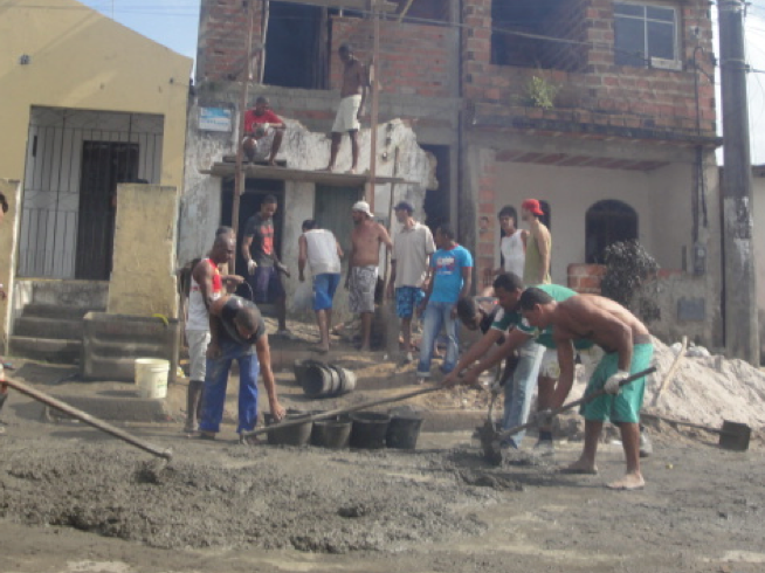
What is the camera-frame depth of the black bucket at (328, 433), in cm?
625.4
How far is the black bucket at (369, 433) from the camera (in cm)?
639.8
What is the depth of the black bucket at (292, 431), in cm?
622.3
